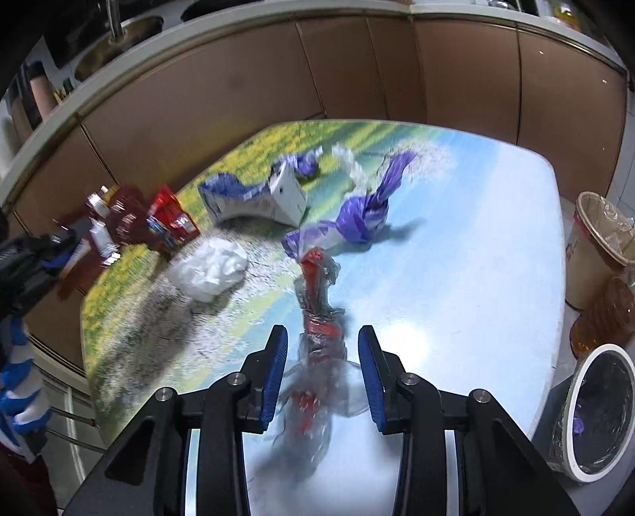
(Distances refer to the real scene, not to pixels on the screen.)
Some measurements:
distance from pixel (x=162, y=308) to pixel (x=263, y=341) is roughly 5.3in
The distance from the camera to pixel (x=263, y=341) is 6.4in.
Pixel (x=198, y=324) is at a depth of 7.4in.
Behind pixel (x=506, y=276), at a greater camera distance, sits pixel (x=132, y=287), by 4.6in.
Pixel (x=162, y=308) lies at roughly 8.5in from the camera.
